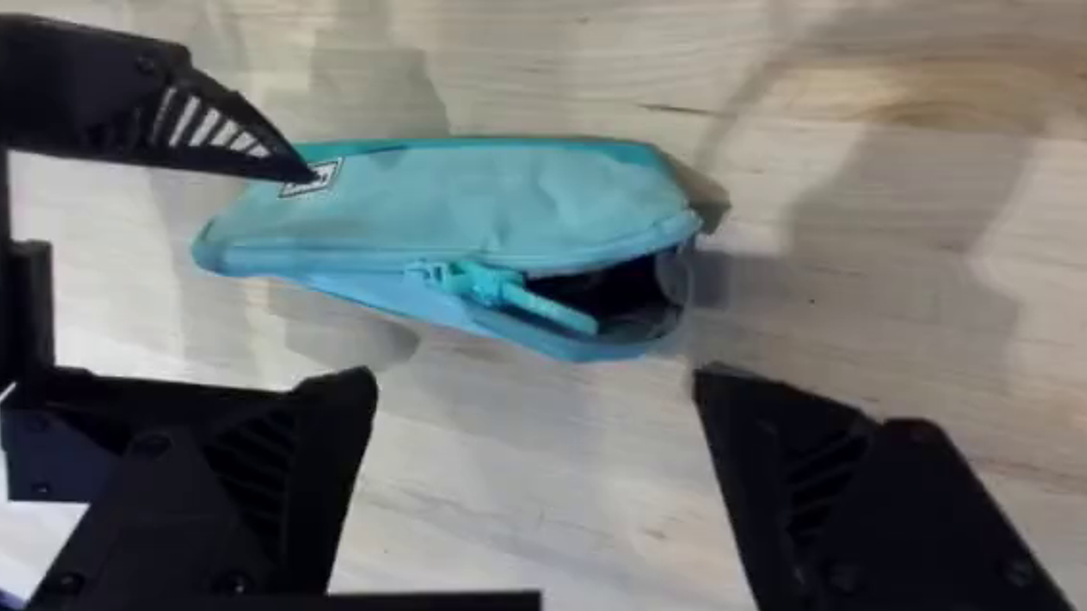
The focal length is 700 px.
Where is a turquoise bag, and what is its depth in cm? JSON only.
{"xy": [507, 239], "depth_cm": 26.2}
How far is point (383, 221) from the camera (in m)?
0.286
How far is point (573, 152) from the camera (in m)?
0.299
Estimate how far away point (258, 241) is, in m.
0.296
